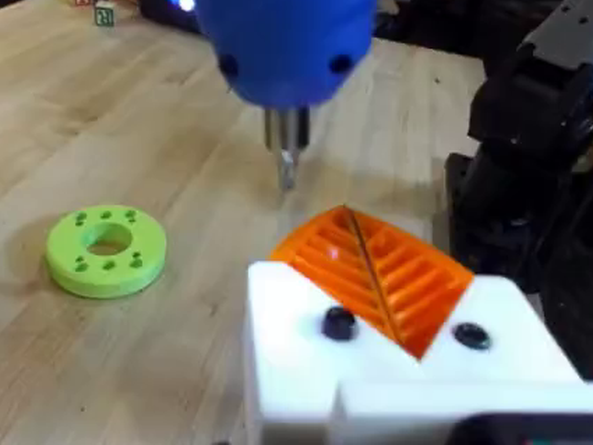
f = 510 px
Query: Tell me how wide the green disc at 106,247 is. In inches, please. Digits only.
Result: 3.3
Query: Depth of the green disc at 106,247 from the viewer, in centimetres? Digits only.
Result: 39.9
